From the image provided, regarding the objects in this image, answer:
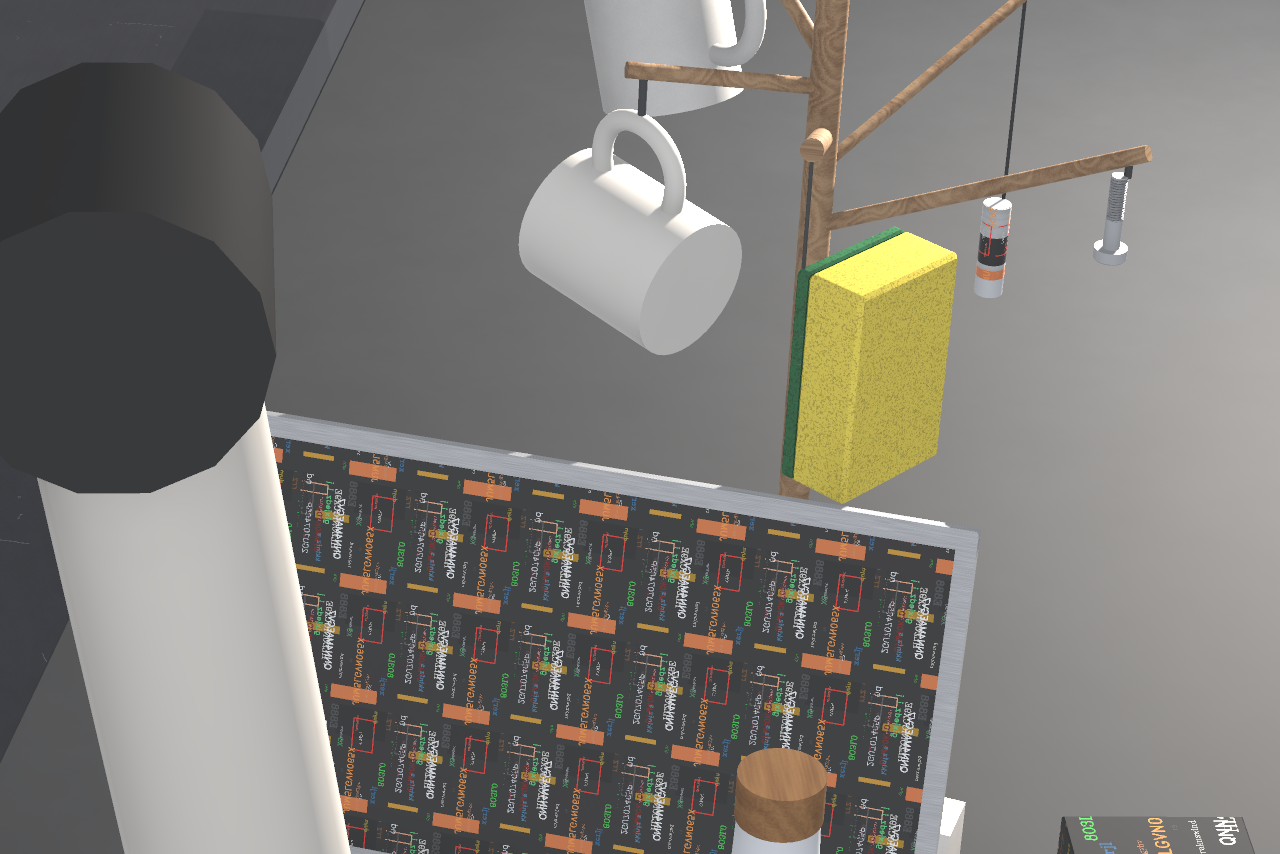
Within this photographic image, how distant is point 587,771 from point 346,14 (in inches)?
57.69

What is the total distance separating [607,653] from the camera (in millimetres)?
1522

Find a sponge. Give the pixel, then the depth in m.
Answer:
(868, 363), 1.495 m

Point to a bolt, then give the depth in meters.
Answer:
(1113, 224), 1.551 meters

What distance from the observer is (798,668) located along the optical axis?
59.23 inches

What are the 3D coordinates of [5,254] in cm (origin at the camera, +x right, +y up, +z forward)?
(-16.7, 4.5, 91.6)

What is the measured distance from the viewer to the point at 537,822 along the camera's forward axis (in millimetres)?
1550

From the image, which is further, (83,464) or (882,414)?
(882,414)

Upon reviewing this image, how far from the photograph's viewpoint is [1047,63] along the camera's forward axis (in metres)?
2.42

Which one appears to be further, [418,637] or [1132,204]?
[1132,204]

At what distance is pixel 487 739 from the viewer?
5.070 ft

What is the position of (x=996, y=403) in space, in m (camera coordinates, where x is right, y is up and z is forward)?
(0.204, 0.013, 1.997)

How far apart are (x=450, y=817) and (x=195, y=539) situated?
0.59 metres

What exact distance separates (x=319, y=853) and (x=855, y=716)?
1.593 feet

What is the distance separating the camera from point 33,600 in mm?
2502

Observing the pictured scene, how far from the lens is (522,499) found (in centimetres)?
151.3

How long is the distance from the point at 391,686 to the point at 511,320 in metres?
0.54

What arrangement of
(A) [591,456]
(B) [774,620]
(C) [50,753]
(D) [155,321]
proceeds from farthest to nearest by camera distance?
(A) [591,456] → (C) [50,753] → (B) [774,620] → (D) [155,321]

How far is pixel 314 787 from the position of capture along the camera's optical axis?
1.05 m
